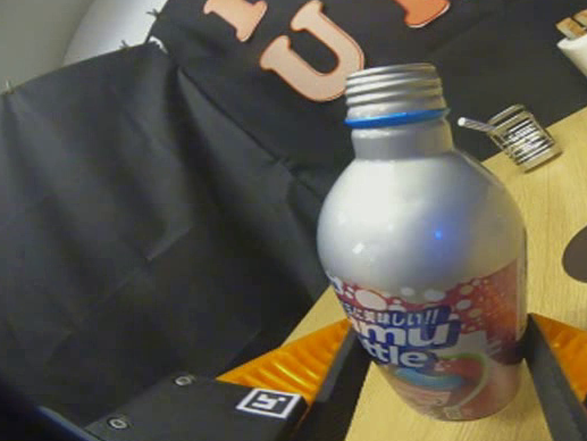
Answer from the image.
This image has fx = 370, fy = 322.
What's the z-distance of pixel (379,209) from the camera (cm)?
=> 9.6
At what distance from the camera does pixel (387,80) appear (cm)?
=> 9.0
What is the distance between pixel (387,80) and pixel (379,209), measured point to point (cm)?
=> 4.0
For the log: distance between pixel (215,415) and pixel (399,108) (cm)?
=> 10.2
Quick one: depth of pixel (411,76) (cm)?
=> 8.9
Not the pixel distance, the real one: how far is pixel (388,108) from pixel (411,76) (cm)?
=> 1.2
